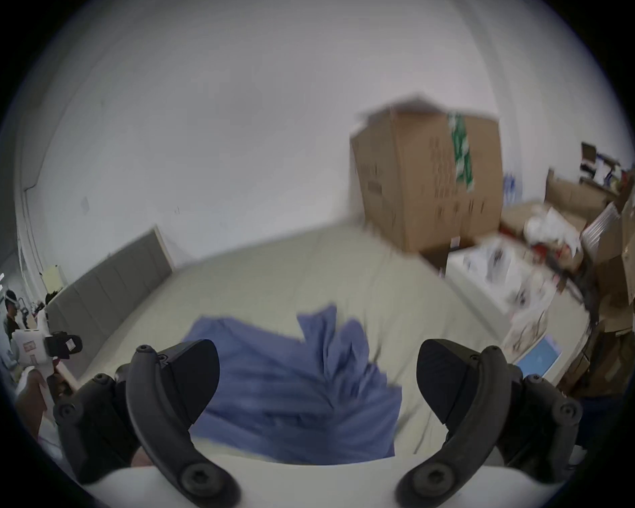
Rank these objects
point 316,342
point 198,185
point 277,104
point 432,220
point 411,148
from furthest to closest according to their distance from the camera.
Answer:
point 198,185 → point 277,104 → point 432,220 → point 411,148 → point 316,342

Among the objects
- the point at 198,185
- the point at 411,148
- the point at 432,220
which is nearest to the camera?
the point at 411,148

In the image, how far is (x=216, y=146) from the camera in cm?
96.2

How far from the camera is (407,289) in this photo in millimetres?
489

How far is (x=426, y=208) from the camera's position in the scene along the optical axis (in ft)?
1.872

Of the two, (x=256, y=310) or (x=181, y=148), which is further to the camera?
(x=181, y=148)

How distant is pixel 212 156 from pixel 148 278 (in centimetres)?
92.3

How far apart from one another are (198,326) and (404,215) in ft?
2.536

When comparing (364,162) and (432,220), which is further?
(364,162)

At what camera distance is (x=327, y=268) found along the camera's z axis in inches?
27.39

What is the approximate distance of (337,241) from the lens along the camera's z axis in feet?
2.940

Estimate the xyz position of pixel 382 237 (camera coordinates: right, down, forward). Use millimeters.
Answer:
(295, -74, 828)

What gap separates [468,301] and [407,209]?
1.137 ft

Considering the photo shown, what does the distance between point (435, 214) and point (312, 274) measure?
1.606 ft

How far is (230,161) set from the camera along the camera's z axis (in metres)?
1.009

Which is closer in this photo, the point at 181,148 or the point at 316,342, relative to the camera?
the point at 316,342

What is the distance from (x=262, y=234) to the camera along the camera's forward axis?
121.2 centimetres

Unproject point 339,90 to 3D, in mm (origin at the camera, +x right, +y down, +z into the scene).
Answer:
(137, -977, 859)

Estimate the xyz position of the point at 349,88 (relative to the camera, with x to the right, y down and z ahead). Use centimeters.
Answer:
(19.4, -99.4, 85.4)

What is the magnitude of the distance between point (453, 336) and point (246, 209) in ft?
3.942

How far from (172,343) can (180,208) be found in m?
1.014

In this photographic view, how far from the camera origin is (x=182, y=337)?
0.489 m

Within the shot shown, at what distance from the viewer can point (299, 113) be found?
91.9cm
